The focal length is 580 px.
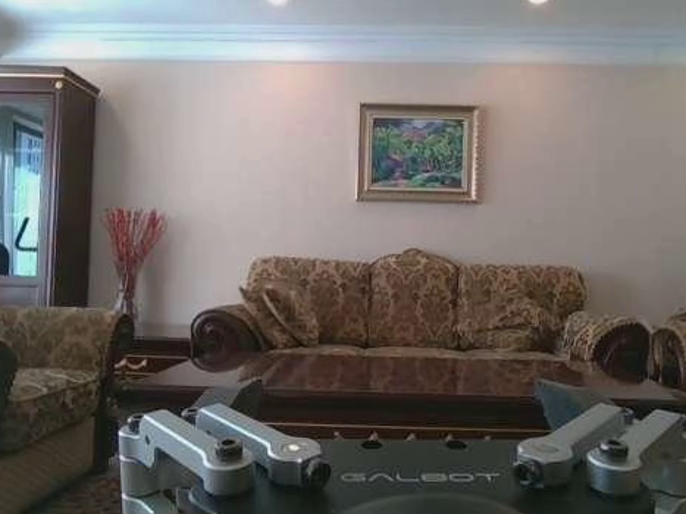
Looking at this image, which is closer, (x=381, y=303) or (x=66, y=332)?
(x=66, y=332)

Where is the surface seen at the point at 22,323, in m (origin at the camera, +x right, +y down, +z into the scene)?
(-1.323, 0.277, 2.428)

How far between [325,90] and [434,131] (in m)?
0.781

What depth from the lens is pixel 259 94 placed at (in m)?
3.906

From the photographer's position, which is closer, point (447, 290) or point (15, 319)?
point (15, 319)

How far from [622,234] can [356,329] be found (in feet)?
6.093

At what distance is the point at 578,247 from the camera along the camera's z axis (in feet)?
12.096

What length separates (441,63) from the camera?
3821 millimetres

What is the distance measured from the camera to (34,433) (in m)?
1.878

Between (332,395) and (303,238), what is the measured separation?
225.1 cm

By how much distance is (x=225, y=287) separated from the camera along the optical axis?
3861 mm

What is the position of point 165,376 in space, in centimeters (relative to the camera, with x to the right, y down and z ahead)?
(-56.2, 37.9, 184.4)

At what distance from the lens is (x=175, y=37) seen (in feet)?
12.942

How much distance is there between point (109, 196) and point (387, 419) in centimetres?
298.3

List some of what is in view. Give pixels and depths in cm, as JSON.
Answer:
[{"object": "table", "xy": [394, 388], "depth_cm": 173.1}]

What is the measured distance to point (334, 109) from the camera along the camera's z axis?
3.862 metres

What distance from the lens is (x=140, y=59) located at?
398.3 cm

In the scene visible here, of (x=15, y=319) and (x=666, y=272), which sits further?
(x=666, y=272)
